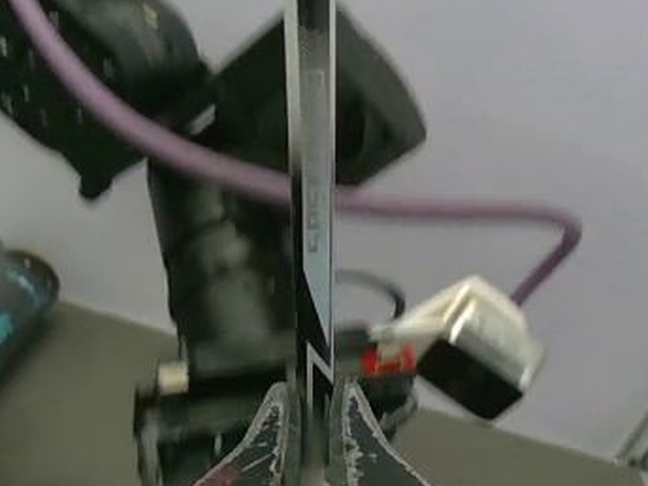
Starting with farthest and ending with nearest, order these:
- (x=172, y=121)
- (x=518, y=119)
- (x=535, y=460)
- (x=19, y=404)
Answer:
1. (x=535, y=460)
2. (x=518, y=119)
3. (x=19, y=404)
4. (x=172, y=121)

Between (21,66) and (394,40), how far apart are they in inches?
15.99

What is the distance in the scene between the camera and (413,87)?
2.132 ft

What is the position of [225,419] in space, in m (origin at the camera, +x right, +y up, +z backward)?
(-0.033, -0.059, -0.242)

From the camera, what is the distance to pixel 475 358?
284 millimetres

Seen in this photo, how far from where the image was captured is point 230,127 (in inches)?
11.27

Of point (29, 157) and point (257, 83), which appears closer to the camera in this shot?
point (257, 83)

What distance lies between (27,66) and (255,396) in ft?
0.488

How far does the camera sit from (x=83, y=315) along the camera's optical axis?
70.6 centimetres

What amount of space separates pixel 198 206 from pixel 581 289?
529mm

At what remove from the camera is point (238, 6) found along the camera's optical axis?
2.086ft

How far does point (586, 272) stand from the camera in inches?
28.04

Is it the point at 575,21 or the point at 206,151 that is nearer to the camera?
the point at 206,151

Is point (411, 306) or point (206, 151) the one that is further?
point (411, 306)

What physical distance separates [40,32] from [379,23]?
1.341 feet

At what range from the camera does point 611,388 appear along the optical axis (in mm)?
770

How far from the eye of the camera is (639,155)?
657 millimetres

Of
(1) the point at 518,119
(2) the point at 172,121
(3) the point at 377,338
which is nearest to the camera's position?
(3) the point at 377,338

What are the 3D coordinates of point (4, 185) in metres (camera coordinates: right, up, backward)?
(-0.315, 0.056, -0.740)

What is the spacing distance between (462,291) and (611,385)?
552mm

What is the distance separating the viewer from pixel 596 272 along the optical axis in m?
0.711

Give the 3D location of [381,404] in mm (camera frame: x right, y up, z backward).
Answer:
(21, -59, -264)

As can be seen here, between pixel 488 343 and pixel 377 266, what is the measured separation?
448mm
